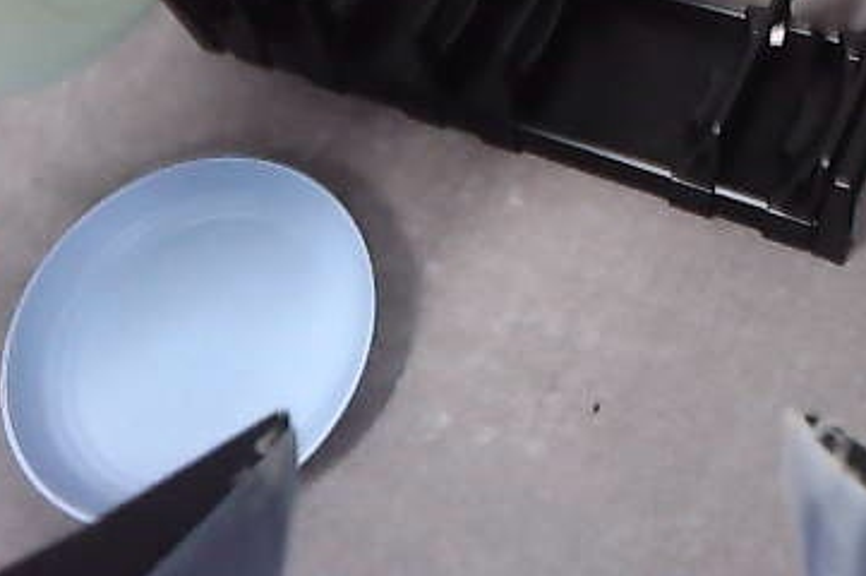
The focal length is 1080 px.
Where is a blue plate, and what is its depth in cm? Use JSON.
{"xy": [202, 306], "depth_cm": 57.4}
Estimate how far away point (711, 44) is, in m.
0.581
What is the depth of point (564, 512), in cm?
49.7
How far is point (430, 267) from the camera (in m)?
0.564
